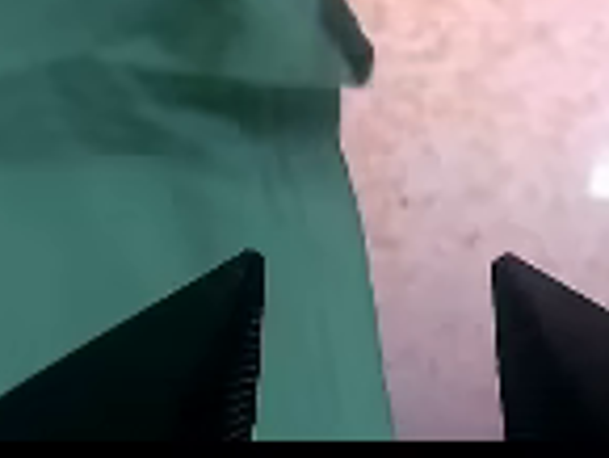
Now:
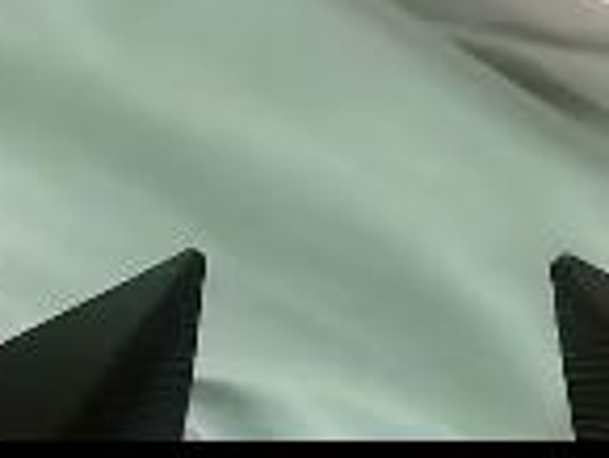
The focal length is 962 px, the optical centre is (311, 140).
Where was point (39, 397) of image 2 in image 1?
on the gripper
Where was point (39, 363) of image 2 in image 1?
on the gripper
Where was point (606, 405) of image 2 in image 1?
on the gripper
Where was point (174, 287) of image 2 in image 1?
on the gripper
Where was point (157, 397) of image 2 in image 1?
on the gripper
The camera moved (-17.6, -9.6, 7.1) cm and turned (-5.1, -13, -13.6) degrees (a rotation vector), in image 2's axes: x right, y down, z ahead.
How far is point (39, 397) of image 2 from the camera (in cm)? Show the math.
Same point in image 1: it moves with the camera, so can't triangulate
Estimated depth: about 10.9 cm
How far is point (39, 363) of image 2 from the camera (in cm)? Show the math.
Same point in image 1: it moves with the camera, so can't triangulate
Estimated depth: about 11.7 cm
